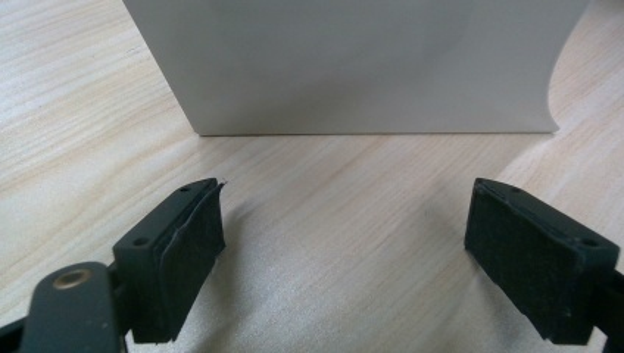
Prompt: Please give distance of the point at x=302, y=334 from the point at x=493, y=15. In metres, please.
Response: That's roughly 0.108 metres.

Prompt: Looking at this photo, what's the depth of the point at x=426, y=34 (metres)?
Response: Roughly 0.095 metres.

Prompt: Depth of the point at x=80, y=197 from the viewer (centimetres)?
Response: Looks like 11.8 centimetres.

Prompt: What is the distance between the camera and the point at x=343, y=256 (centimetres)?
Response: 10.8 centimetres.

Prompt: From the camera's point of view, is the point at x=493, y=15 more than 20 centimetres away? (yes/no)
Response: no

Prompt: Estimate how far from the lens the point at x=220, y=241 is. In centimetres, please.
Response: Close to 10.3 centimetres.

